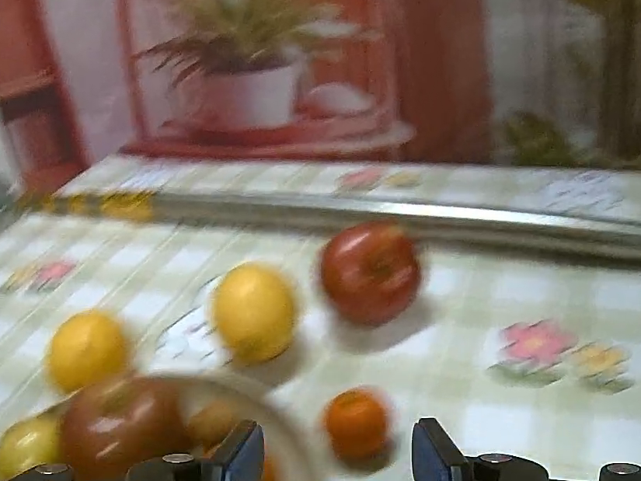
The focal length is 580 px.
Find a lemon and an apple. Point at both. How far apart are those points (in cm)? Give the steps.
Lemon: at (254, 298), depth ~ 32.5 cm
Apple: at (371, 266), depth ~ 34.0 cm
Offset across the image ~ 6.8 cm
Depth offset = 34.0 - 32.5 = 1.5 cm
Total distance = sqrt(offset across the image**2 + depth offset**2) = sqrt(6.8**2 + 1.5**2) = 7.0 cm
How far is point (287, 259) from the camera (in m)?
0.44
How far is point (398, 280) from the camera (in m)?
0.34
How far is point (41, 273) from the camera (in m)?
0.48
